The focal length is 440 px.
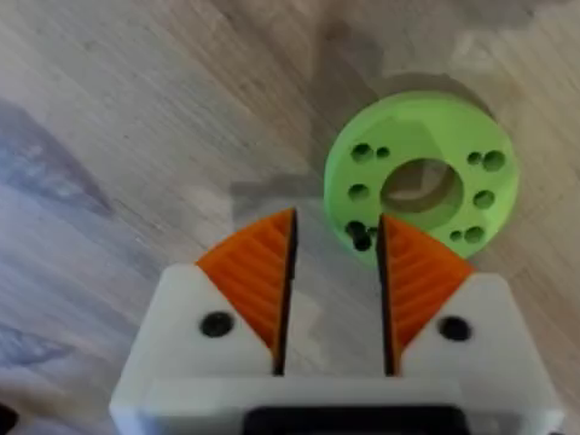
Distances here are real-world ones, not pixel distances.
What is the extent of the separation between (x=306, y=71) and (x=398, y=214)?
0.08 meters

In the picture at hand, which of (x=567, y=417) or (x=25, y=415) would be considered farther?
(x=25, y=415)

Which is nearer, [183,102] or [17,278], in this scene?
[183,102]

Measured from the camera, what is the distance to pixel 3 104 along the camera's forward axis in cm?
21.0

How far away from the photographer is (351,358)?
27.5cm

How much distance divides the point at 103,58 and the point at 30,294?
14.6cm

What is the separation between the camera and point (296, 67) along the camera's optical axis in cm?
19.2

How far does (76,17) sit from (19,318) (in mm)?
179

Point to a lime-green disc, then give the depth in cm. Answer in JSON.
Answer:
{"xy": [422, 175], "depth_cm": 20.9}

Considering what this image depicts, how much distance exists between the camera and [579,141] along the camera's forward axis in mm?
198

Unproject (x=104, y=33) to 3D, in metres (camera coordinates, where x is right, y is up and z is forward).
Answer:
(-0.077, 0.078, 0.192)

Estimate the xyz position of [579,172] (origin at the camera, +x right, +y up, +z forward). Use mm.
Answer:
(143, 22, 206)

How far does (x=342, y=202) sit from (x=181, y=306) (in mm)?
86

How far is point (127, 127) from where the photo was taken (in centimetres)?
21.2

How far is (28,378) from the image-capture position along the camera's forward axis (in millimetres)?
299

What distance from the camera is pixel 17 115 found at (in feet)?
0.70

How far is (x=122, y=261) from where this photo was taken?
9.82 inches

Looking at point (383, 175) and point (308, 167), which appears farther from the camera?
point (308, 167)
